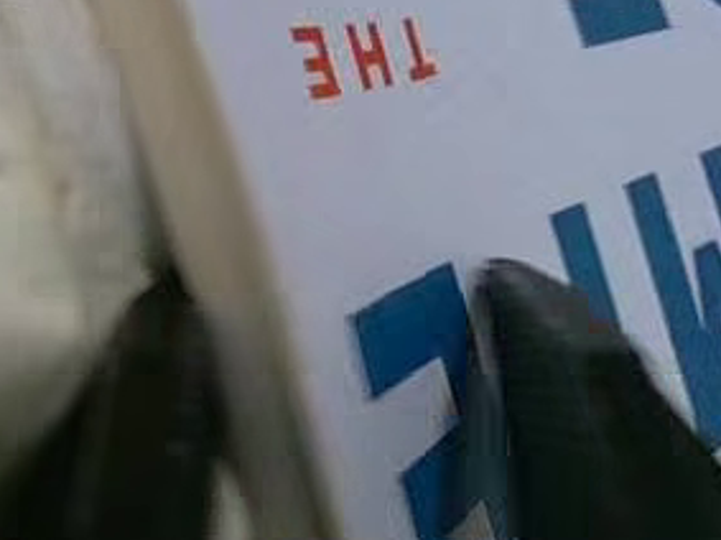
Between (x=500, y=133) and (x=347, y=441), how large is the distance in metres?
0.045

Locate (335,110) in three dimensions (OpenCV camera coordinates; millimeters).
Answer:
(-3, -16, 103)

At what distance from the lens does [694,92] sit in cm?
15.8

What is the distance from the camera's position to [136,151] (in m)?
0.098

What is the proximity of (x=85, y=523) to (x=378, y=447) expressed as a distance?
0.118 feet

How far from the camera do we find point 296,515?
0.327 ft

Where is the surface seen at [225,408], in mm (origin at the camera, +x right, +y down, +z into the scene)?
(-13, 13, 100)

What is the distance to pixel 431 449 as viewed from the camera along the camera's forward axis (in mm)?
107

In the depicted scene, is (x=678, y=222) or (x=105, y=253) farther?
(x=678, y=222)

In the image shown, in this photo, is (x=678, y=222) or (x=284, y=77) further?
(x=678, y=222)

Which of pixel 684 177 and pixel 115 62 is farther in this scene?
pixel 684 177

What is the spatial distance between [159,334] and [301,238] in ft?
0.052

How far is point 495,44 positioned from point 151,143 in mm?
49

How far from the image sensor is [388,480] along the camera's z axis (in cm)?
10.1

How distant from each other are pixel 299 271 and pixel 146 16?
28mm

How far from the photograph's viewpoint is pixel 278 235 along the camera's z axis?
9.5 cm

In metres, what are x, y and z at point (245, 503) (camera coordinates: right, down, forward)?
(-0.011, 0.023, 0.104)

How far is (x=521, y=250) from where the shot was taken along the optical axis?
0.124 m

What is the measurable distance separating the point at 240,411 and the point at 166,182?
0.023m

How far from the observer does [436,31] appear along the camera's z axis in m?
0.118

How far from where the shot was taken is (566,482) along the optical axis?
0.088 meters
